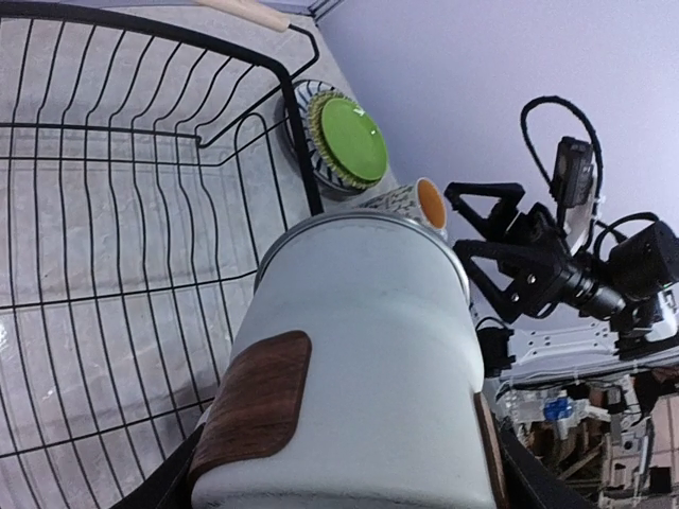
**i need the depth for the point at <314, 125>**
The point at <314, 125> lies at roughly 52.5 cm from the camera.

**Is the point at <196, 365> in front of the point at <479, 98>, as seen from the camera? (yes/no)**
yes

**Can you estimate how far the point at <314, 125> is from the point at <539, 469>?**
The point at <539, 469> and the point at <314, 125> sit about 52.1 cm from each other.

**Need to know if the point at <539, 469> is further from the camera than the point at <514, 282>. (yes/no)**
no

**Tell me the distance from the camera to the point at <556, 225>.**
In camera coordinates, the point at <556, 225> has a depth of 29.1 cm.

